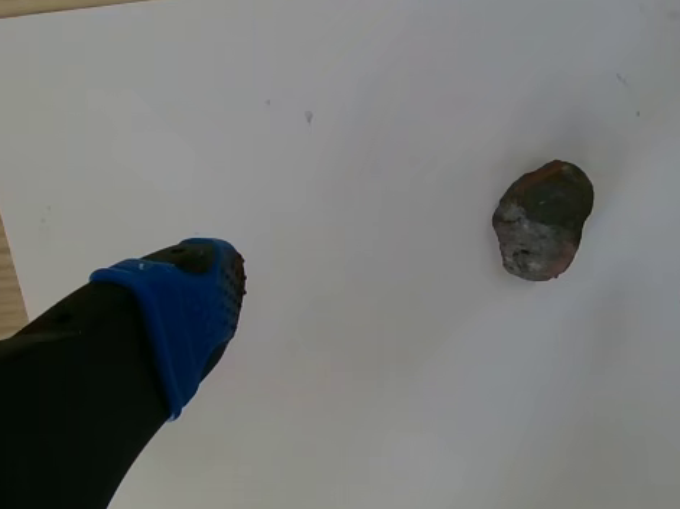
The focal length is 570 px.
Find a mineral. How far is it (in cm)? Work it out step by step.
Location: (542, 219)
Edges: (520, 276), (560, 160)
Size in the image = sqrt((560 - 520)**2 + (276 - 160)**2) = 123 px
Actual size ~ 2.8 cm
Distance = focal length * actual size / size in the image = 570 * 2.8 / 123 = 13.0 cm
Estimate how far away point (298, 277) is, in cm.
14.6
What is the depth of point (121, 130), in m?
0.137
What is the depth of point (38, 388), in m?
0.064
